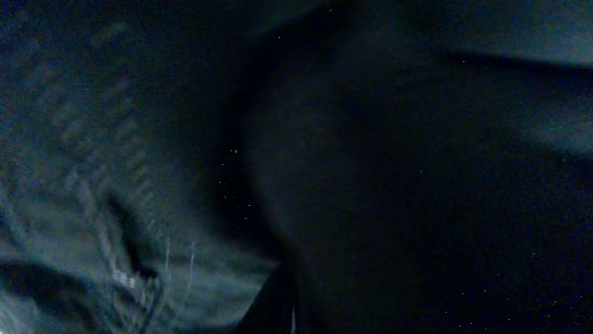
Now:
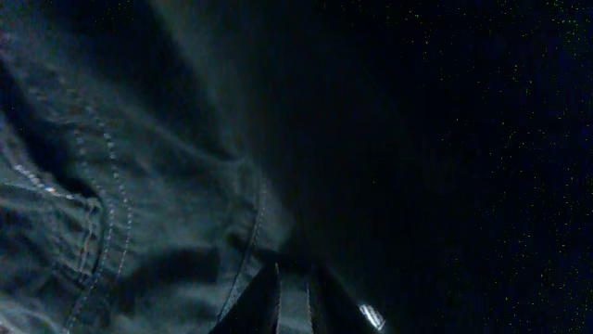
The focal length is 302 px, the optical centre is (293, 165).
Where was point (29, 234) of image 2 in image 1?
[75, 292]
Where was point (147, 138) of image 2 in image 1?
[202, 223]
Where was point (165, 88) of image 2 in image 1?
[226, 186]
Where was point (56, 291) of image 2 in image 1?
out of view
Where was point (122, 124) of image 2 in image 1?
[180, 209]
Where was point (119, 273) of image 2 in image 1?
out of view
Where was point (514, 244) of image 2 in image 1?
out of view
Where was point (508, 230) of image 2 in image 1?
out of view
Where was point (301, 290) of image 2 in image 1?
out of view
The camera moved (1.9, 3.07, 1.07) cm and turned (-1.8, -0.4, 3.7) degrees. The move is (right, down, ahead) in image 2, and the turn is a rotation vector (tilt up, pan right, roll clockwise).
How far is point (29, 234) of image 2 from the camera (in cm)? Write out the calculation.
Same point in image 1: (75, 292)
Lens distortion: small
Without the rotation = (75, 292) rotated by (1.8, 0.4, -3.7) degrees = (89, 294)
Parallax in x = 89 - 29 = 60 px
Pixels from centre = 89 - 293 = -204 px
Depth = (focal length * move right - pixels from centre * move ahead) / parallax = (302 * 1.9 - (-204) * 1.07) / 60 = (573.8 - (-218.28)) / 60 = 792.08 / 60 = 13.2 cm
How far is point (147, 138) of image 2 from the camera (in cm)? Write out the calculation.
Same point in image 1: (202, 223)
Lens distortion: small
Without the rotation = (202, 223) rotated by (1.8, 0.4, -3.7) degrees = (208, 219)
Parallax in y = 219 - 138 = 81 px
Pixels from centre = 219 - 165 = 54 px
Depth = (focal length * move down - pixels from centre * move ahead) / parallax = (302 * 3.07 - 54 * 1.07) / 81 = (927.14 - 57.78) / 81 = 869.36 / 81 = 10.7 cm
